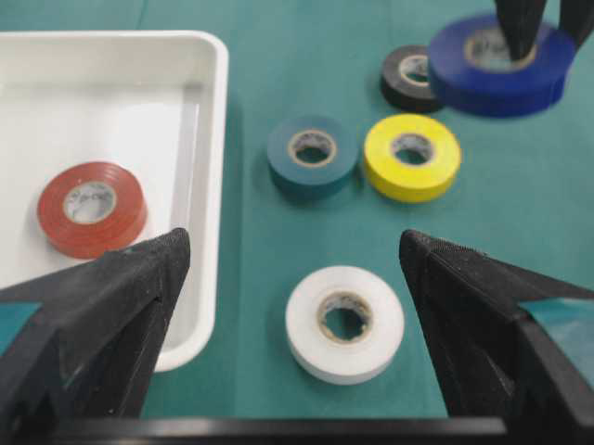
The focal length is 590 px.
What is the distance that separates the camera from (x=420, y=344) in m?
0.402

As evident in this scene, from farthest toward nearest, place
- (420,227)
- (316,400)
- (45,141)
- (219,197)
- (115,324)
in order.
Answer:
(45,141) → (420,227) → (219,197) → (316,400) → (115,324)

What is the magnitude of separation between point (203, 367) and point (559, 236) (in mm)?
279

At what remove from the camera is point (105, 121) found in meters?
0.509

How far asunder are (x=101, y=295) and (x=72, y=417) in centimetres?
2.2

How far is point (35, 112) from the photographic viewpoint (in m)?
0.513

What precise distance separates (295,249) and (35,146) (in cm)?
23.7

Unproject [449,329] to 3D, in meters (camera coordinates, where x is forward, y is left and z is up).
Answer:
(0.139, -0.037, -0.025)

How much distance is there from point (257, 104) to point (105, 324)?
434mm

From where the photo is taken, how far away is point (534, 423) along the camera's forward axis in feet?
0.312

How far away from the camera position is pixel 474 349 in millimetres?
135

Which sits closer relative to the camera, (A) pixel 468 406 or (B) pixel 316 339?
(A) pixel 468 406

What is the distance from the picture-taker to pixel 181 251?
0.158m

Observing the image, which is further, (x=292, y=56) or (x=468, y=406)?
(x=292, y=56)

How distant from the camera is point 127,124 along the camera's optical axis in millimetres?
507

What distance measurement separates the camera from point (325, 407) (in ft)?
1.241

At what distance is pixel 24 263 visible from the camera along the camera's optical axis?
0.430 meters

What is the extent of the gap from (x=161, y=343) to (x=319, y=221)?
31.7 centimetres

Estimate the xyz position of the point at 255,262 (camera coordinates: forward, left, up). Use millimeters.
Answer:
(436, 27, -29)

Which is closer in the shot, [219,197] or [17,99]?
[219,197]

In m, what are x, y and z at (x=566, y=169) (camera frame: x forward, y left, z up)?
(0.487, -0.223, 0.045)

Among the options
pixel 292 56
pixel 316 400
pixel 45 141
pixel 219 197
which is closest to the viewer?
pixel 316 400

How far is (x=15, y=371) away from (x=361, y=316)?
33.1 centimetres
